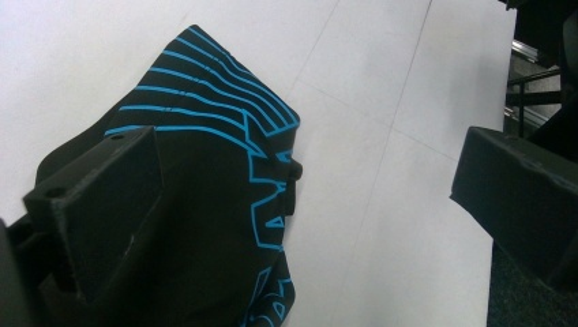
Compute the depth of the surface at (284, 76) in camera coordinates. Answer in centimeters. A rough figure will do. The surface at (284, 76) sits about 25 cm away.
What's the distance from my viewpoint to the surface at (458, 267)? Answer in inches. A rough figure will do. The camera is 9 in from the surface at (458, 267).
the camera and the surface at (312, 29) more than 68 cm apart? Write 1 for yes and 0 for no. 0
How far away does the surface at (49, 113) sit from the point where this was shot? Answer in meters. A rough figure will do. It's roughly 0.20 m from the lens.
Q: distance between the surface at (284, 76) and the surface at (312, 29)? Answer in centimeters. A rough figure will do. 7 cm
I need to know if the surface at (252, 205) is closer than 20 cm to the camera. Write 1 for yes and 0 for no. 1
